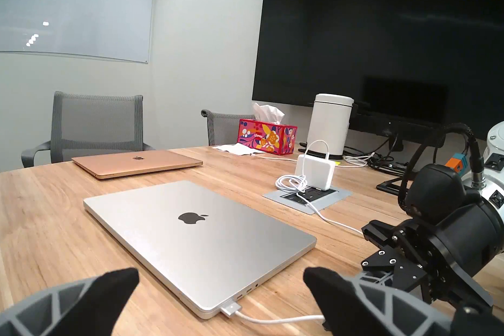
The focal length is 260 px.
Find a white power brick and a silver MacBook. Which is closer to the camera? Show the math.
White power brick: pixel (317, 173), depth: about 64.8 cm
Silver MacBook: pixel (212, 248), depth: about 32.7 cm
Compare the depths: 32.7 < 64.8
Closer: silver MacBook
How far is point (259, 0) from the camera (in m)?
1.446
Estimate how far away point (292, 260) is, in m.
0.333
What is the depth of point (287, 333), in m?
0.234
